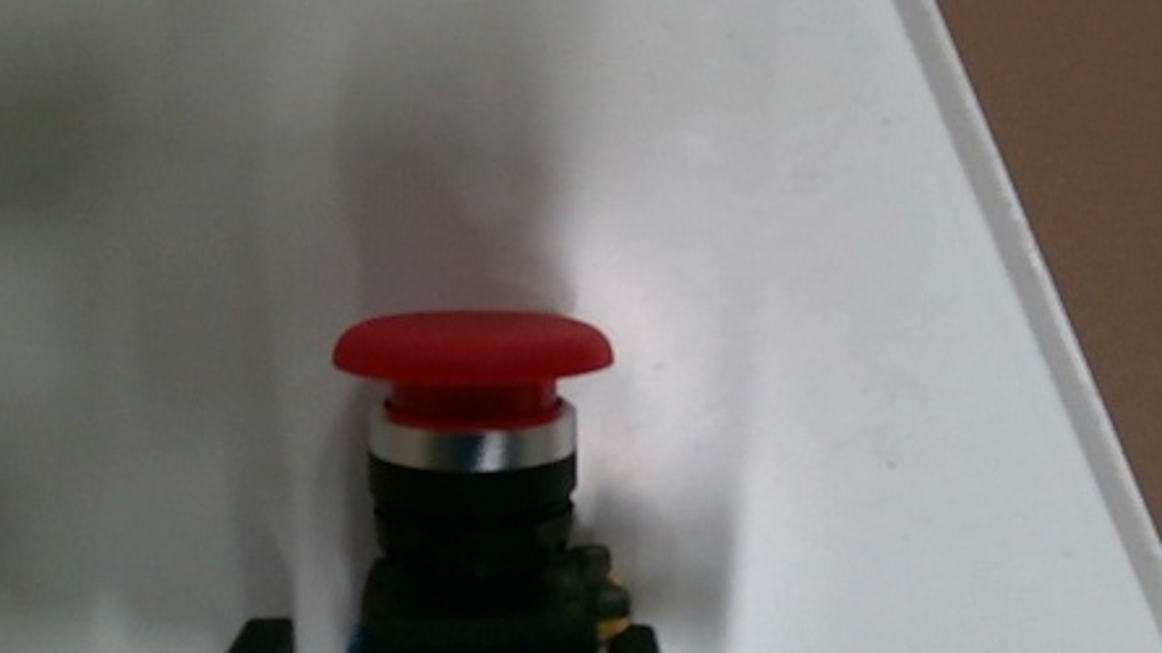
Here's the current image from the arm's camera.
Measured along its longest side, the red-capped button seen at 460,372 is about three centimetres.
